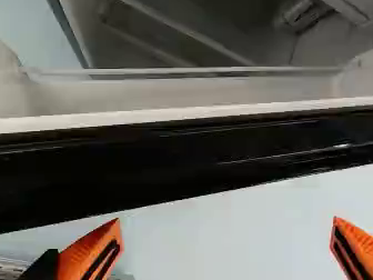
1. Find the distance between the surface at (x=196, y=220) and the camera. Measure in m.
Roughly 0.940m.
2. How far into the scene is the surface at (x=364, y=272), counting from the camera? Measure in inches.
It's roughly 4.7in from the lens.
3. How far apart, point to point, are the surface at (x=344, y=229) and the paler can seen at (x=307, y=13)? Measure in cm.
I get 48.4cm.
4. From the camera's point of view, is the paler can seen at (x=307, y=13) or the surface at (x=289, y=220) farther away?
The surface at (x=289, y=220), I'd say.
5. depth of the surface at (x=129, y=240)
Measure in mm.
It's about 889mm away.
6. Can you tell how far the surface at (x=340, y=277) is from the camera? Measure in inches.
43.2in from the camera.
